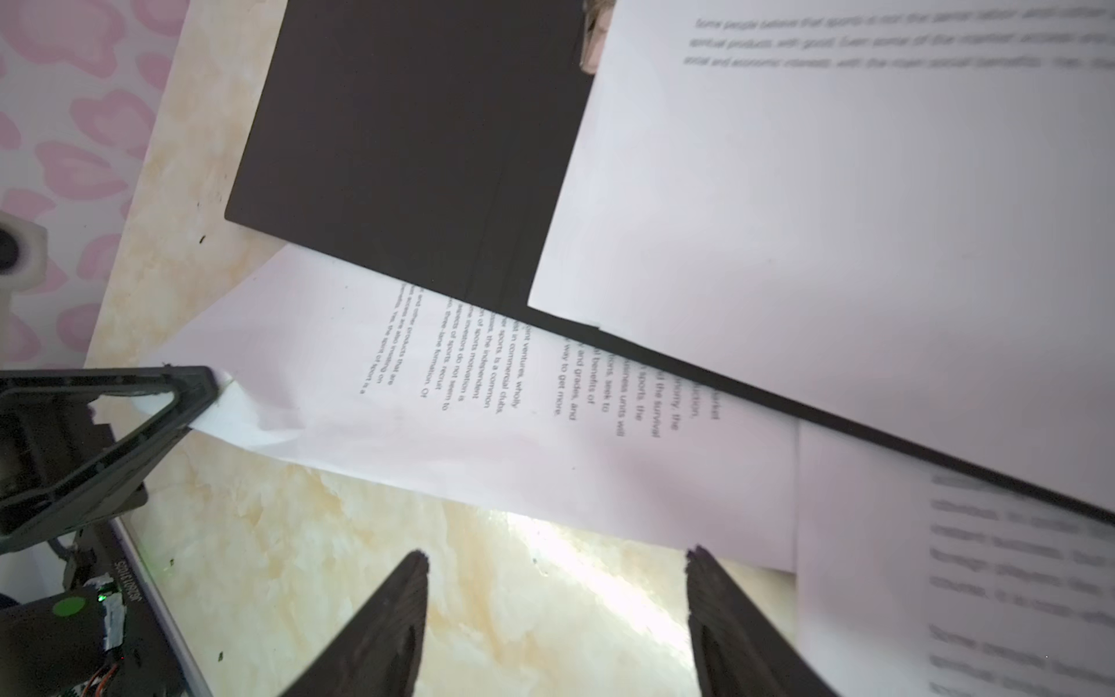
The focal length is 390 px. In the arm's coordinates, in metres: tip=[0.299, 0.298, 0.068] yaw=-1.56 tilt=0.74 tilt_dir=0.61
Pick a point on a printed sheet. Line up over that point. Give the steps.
Printed sheet: pixel (482, 434)
Spot straight below the gripper: (620, 511)
Gap right in the image ≈ -0.063 m
Gap up in the image ≈ 0.025 m
Image right, in the arm's axes = (cos(yaw), sin(yaw)) = (cos(-1.56), sin(-1.56)) = (0.011, -1.000)
Image up, in the arm's axes = (-sin(yaw), cos(yaw)) = (1.000, 0.011)
Move = gap right × image right + gap up × image up = -0.063 × (0.011, -1.000) + 0.025 × (1.000, 0.011) = (0.024, 0.063) m
New position = tip + move = (0.299, 0.298) + (0.024, 0.063) = (0.323, 0.361) m
Distance to move = √(0.024² + 0.063²) = 0.067 m
Lined up before the move (within 0.02 m)? 0.067 ≥ 0.02, so no
